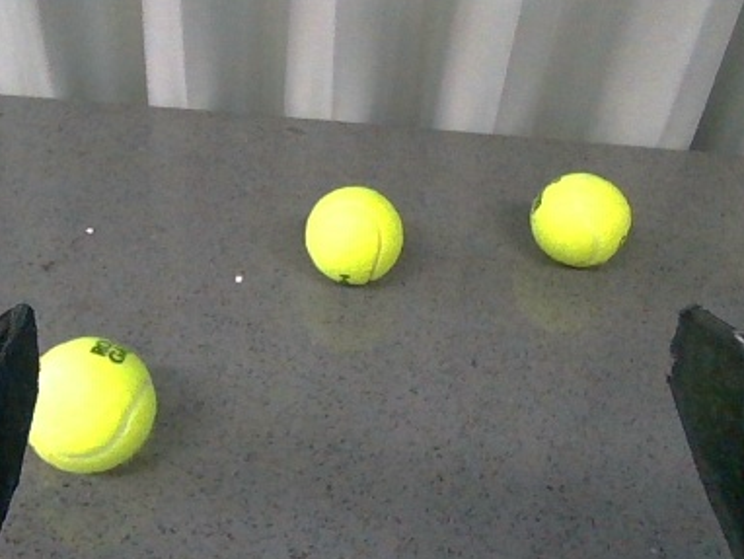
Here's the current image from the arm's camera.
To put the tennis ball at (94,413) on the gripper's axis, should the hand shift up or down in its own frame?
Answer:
down
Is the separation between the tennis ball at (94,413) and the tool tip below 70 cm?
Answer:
yes
